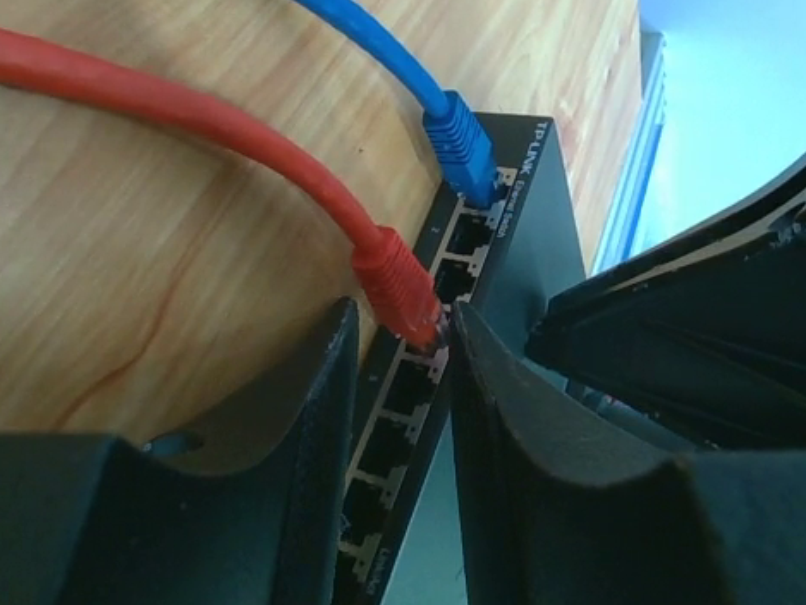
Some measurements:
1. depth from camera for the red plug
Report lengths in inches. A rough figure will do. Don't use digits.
Six inches.
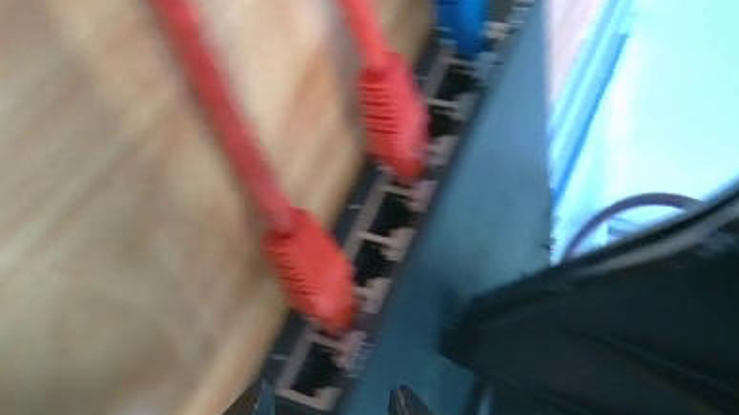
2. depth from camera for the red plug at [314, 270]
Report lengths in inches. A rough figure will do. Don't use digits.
Six inches.
